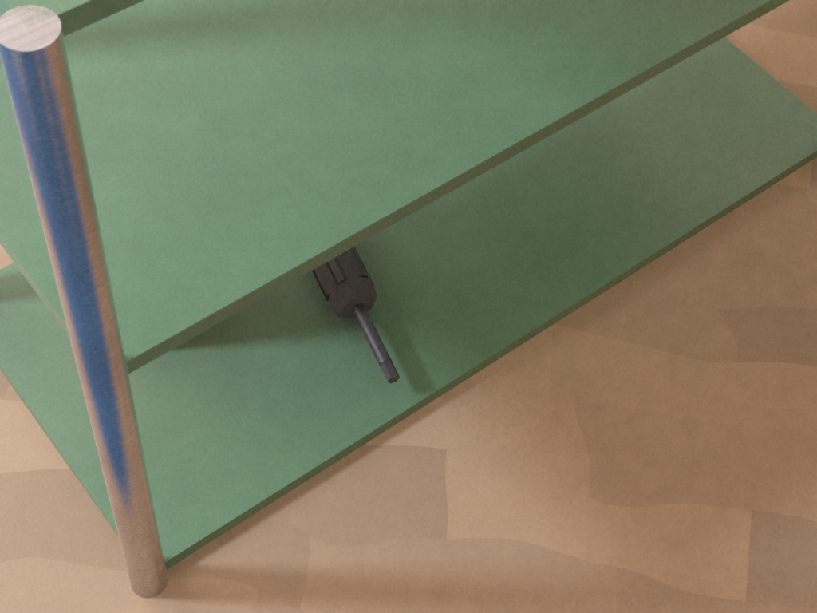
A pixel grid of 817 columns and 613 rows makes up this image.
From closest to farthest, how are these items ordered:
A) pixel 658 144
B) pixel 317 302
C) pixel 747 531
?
pixel 747 531, pixel 317 302, pixel 658 144

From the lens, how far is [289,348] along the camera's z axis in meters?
0.705

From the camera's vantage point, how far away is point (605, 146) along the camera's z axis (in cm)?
79.4

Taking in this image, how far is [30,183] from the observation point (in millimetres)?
545

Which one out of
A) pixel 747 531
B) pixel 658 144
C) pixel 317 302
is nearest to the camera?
pixel 747 531

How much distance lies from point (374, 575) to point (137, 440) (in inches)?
6.35

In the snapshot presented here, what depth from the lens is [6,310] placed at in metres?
0.708

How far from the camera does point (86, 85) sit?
57.6 cm

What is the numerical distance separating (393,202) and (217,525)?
0.189 metres

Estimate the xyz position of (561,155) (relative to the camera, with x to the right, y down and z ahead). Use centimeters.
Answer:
(8.4, -8.4, 78.9)

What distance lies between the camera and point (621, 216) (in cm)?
76.6

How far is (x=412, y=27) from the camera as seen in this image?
605 millimetres

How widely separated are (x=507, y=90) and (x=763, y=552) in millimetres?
251

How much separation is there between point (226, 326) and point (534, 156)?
7.90 inches

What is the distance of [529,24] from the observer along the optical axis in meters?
0.610

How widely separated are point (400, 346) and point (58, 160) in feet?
1.100

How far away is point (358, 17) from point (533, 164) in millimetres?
203

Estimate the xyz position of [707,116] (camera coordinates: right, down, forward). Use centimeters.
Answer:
(17.0, -10.8, 81.2)

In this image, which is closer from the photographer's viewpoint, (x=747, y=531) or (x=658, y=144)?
(x=747, y=531)

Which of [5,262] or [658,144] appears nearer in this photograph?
[5,262]

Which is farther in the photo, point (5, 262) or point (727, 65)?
point (727, 65)

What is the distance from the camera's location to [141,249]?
0.530m

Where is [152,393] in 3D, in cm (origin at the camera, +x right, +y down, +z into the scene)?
(-12.3, 4.2, 68.6)
